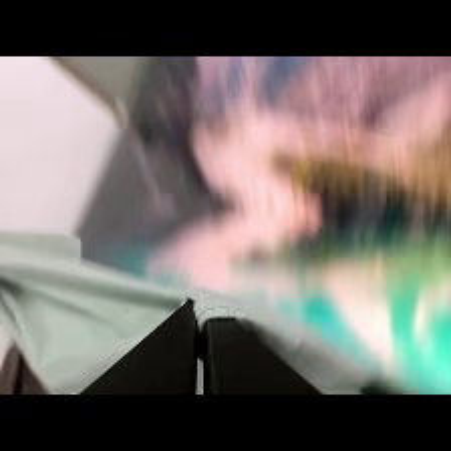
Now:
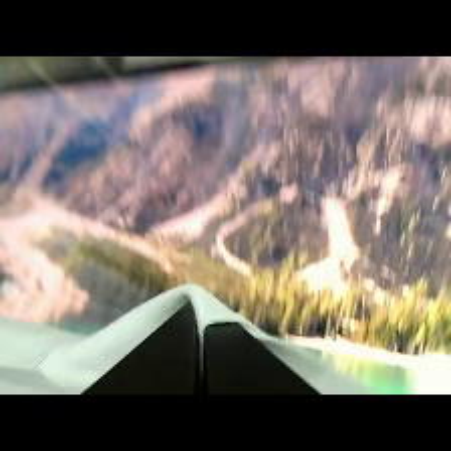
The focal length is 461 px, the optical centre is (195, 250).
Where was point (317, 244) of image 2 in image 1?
out of view
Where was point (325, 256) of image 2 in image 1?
out of view
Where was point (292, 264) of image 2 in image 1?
out of view
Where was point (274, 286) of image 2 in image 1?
out of view
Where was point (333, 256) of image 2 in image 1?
out of view
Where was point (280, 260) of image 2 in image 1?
out of view
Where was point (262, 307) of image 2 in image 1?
out of view
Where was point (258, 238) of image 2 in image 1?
out of view
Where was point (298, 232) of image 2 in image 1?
out of view
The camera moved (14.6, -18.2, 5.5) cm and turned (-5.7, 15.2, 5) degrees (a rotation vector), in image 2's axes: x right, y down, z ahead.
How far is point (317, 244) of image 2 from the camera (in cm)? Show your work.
In image 1: out of view, so can't triangulate
Estimated depth ≈ 55.6 cm
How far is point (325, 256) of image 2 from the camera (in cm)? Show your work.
In image 1: out of view, so can't triangulate
Estimated depth ≈ 54.5 cm
